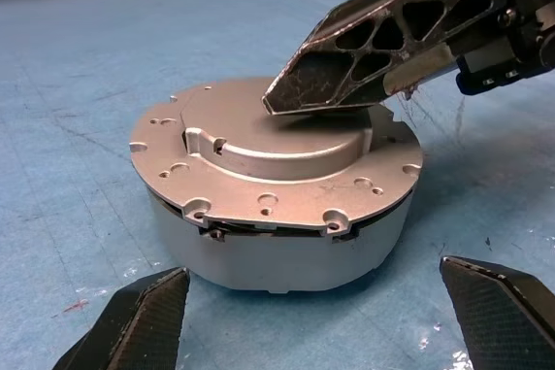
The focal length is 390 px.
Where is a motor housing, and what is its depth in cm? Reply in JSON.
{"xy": [288, 251], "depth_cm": 10.5}
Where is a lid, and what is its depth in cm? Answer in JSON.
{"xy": [259, 152], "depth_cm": 11.1}
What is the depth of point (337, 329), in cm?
11.9
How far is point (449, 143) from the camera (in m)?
0.197
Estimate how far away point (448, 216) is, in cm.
15.8
